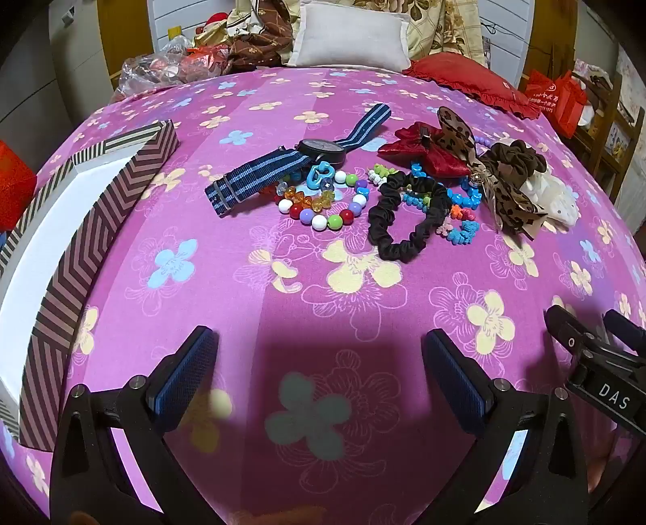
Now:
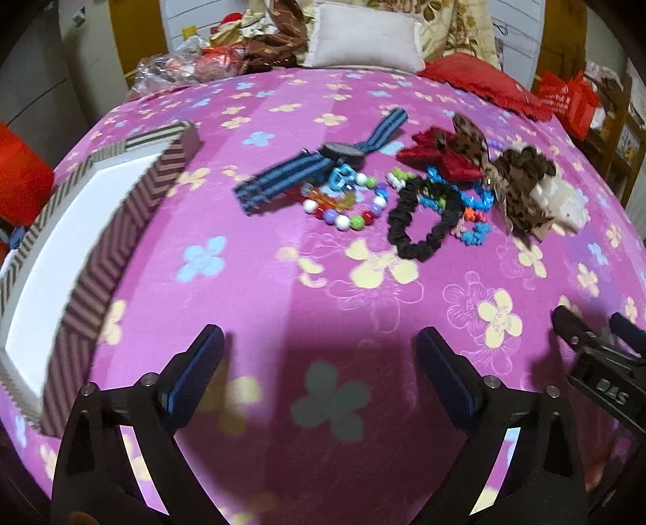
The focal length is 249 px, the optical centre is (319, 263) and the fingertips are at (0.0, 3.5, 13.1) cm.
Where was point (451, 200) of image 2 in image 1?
[437, 197]
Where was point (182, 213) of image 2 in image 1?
[156, 216]
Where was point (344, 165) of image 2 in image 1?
[322, 162]
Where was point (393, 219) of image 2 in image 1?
[374, 218]
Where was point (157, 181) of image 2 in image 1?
[132, 183]
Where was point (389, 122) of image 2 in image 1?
[371, 118]
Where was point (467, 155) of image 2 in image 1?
[453, 150]
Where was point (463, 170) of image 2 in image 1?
[449, 166]
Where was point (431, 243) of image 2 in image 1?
[415, 243]
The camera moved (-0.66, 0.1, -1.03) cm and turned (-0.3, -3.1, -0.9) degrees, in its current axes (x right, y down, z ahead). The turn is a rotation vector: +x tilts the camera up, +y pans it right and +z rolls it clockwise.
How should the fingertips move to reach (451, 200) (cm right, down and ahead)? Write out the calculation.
In image 1: (437, 197)
Lens distortion: too large to triangulate
Depth ≈ 15.1 cm
Right of the camera ≈ 9.1 cm
Down from the camera ≈ -4.4 cm
Offset = (right, down, depth) - fingertips = (9.1, -4.4, 15.1) - (0.0, 3.5, 13.1) = (9.1, -7.9, 2.0) cm
Between the fingers? no
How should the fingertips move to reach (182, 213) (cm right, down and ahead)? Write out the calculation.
In image 1: (156, 216)
Lens distortion: too large to triangulate
Depth ≈ 18.3 cm
Right of the camera ≈ -11.5 cm
Down from the camera ≈ -4.2 cm
Offset = (right, down, depth) - fingertips = (-11.5, -4.2, 18.3) - (0.0, 3.5, 13.1) = (-11.5, -7.7, 5.2) cm
Between the fingers? no
